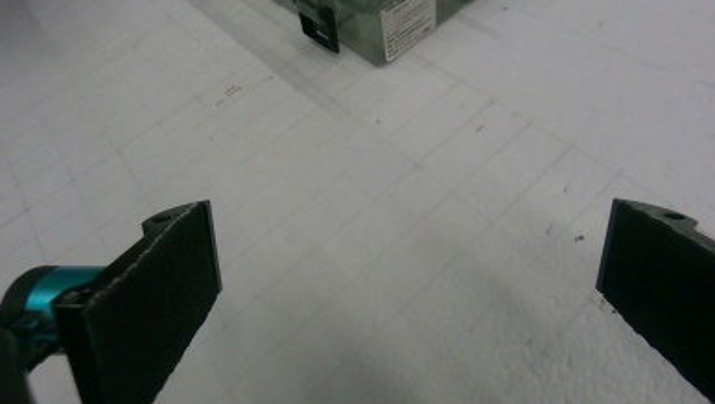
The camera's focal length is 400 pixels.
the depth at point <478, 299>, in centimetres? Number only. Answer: 13.2
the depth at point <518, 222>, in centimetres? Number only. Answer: 14.4
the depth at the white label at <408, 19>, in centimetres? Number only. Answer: 18.6
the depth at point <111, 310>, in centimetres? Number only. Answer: 6.0
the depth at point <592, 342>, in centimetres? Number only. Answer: 12.0
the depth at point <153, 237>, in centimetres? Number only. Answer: 7.3
